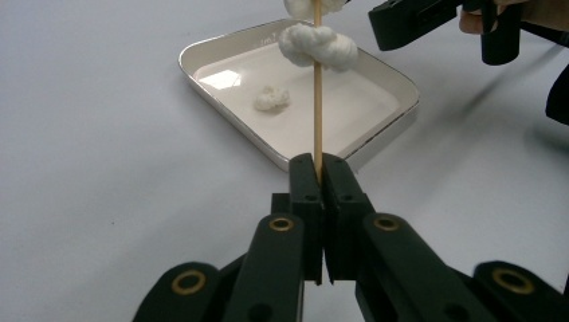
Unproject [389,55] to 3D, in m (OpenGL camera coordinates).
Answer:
(0.112, 0.112, -0.309)

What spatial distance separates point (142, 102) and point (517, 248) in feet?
0.84

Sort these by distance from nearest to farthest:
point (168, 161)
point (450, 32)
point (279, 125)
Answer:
point (168, 161)
point (279, 125)
point (450, 32)

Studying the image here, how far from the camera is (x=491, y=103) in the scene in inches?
10.89

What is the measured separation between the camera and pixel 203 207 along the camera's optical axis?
15.8 centimetres

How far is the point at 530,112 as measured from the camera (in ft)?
0.91

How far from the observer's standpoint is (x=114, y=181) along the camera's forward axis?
0.16 metres

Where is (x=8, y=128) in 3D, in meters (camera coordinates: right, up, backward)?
(-0.163, 0.020, -0.171)

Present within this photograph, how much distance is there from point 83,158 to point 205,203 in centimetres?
7.6

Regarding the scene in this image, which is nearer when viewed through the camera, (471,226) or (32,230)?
(32,230)

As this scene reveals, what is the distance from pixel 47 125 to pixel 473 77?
1.231ft

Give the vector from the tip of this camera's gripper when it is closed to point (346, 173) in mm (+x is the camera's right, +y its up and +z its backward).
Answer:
(9, 4, 24)

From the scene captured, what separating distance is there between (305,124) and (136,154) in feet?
0.37

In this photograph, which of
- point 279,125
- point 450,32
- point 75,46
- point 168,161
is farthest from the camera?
point 450,32

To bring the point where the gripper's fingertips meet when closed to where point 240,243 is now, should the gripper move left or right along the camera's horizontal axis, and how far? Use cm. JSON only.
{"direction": "left", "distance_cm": 3.2}

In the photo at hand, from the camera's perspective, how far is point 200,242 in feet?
0.48

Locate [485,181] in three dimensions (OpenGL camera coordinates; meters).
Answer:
(0.142, -0.015, -0.206)

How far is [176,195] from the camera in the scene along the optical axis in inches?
6.30

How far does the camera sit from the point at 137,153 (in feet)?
0.57

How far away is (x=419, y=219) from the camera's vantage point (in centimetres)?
17.6

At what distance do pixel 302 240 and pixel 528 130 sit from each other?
0.29 meters

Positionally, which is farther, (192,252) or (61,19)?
(61,19)

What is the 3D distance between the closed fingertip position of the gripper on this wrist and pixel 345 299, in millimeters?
67

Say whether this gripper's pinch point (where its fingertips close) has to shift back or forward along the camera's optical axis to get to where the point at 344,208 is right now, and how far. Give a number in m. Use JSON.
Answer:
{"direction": "back", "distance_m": 0.039}

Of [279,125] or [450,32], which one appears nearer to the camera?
[279,125]

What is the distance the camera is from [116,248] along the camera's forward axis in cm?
13.7

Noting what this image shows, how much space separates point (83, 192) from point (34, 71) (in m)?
0.12
